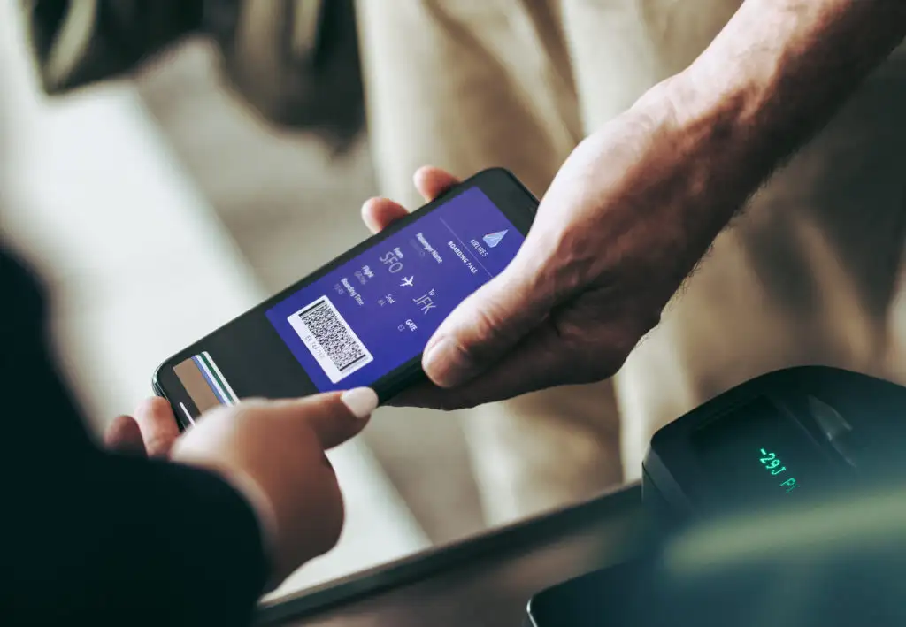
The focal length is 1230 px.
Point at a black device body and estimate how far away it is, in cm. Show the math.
Pixel: (272, 354)
Opposite edges: (174, 408), (527, 190)
Apparent size = sqrt((527 - 174)^2 + (408 - 190)^2) = 415 px
True size ≈ 14.0 cm
Depth = focal length * true size / apparent size = 1230 * 14.0 / 415 = 41.5 cm
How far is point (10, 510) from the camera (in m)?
0.29
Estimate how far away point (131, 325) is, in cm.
56.3
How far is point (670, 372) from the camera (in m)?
0.47
